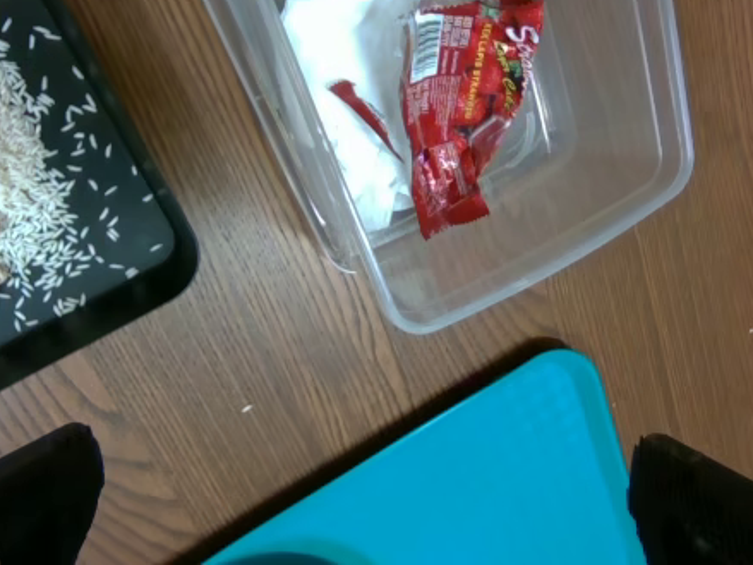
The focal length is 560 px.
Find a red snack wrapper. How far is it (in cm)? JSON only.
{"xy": [474, 40], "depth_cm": 26.8}
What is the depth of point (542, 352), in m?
0.42
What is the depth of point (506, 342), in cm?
40.2
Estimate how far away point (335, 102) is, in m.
0.29
